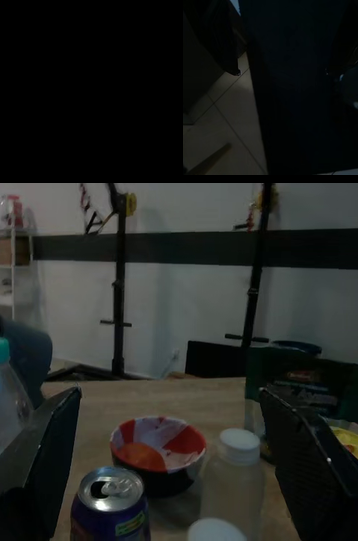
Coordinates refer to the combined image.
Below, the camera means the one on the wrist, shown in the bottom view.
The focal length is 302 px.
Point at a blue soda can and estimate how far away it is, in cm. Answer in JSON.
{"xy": [110, 506], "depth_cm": 23.1}
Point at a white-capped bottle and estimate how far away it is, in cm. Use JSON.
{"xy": [229, 474], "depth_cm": 28.6}
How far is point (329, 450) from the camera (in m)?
0.071
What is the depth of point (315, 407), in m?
0.421
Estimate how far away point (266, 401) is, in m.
0.102
